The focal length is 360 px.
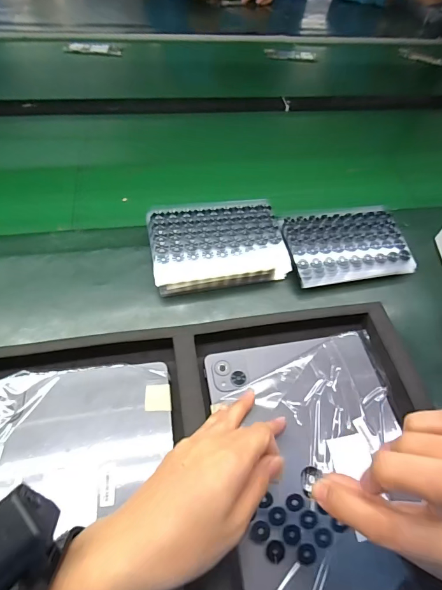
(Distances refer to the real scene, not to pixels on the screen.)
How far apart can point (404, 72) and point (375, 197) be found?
42.4cm

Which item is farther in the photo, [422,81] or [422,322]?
[422,81]

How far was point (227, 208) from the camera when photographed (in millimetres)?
436

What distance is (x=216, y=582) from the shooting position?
24.3 cm

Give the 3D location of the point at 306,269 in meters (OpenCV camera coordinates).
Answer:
(0.101, -0.030, 0.422)

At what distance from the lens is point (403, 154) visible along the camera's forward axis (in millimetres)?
1290

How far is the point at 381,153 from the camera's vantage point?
1330mm

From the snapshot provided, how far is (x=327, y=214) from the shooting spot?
0.465m

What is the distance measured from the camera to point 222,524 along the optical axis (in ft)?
0.681

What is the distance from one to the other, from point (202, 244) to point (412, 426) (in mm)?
277

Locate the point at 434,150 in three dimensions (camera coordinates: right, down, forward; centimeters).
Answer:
(72.9, -49.4, 122.3)

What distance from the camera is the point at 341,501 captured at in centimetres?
18.9

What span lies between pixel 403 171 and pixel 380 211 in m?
1.029

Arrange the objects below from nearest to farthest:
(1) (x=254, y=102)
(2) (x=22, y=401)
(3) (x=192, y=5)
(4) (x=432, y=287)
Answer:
(2) (x=22, y=401), (4) (x=432, y=287), (1) (x=254, y=102), (3) (x=192, y=5)

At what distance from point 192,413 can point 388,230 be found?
0.337m

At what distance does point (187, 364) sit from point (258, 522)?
0.138 m

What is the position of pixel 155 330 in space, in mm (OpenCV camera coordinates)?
(-66, 36, 356)

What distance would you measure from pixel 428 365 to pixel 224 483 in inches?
11.78

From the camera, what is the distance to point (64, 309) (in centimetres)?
40.8

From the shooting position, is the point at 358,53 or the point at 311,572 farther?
the point at 358,53

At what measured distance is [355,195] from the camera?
4.774ft

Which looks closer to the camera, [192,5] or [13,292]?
[13,292]

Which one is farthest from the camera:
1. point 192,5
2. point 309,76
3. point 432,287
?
point 309,76
